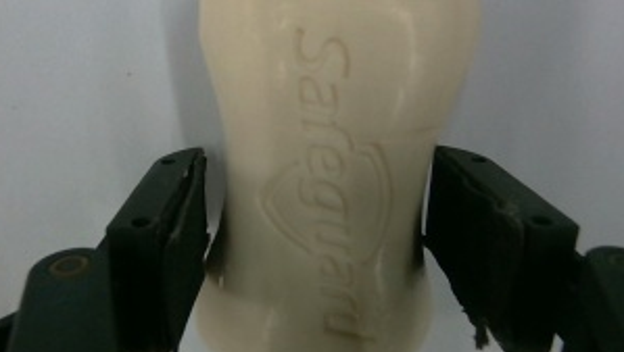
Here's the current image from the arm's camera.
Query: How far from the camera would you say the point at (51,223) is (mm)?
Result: around 108 millimeters
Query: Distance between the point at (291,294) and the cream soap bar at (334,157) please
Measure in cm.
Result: around 2.4 centimeters
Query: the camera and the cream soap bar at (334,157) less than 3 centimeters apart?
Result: no
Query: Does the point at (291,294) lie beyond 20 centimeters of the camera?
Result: no
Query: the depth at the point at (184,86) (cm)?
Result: around 10.2 centimeters
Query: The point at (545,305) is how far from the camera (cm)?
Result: around 7.1 centimeters
